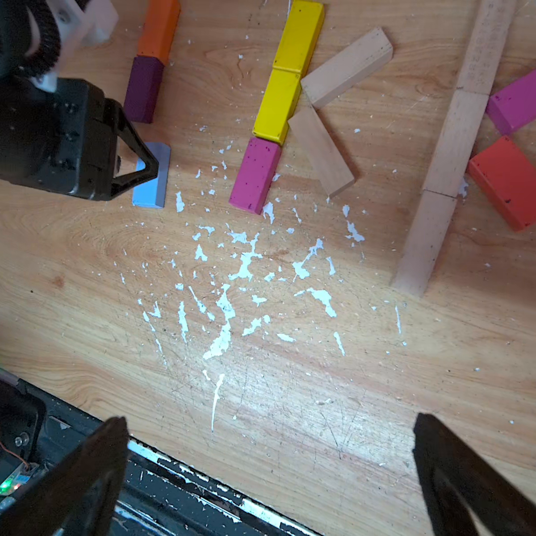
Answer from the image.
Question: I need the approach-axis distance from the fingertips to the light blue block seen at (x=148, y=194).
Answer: 0.244 meters

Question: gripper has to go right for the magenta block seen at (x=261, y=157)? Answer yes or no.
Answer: No

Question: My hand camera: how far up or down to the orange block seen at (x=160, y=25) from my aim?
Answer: Up by 0.155 meters

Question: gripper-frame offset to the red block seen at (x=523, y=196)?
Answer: Right by 0.178 meters / up by 0.031 meters / forward by 0.151 meters

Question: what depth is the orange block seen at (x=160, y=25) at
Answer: 0.315 meters

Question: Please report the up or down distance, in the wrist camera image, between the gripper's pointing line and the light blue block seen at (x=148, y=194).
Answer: Up by 0.007 meters

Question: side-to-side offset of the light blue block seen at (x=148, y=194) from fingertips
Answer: Left by 0.131 meters

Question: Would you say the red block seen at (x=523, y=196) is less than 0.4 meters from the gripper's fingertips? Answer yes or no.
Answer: Yes

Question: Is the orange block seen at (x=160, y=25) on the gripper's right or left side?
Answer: Left

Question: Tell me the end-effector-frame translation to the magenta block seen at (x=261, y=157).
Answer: Left by 0.013 meters / up by 0.045 meters / forward by 0.221 meters

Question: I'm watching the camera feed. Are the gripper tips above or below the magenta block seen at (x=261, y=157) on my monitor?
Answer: Below

